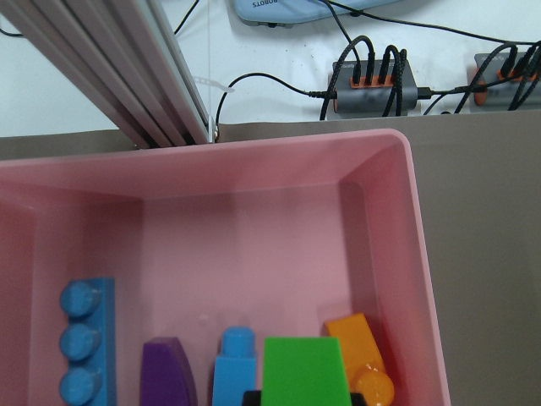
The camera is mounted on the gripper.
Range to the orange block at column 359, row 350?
0.295 m
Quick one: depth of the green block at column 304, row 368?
0.150 m
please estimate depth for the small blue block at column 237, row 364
0.298 m
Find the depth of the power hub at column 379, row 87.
0.457 m
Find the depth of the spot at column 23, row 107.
0.500 m
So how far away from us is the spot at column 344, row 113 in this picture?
0.471 m
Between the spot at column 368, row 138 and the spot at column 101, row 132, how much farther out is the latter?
0.110 m
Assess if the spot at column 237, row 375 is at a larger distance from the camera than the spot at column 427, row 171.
no
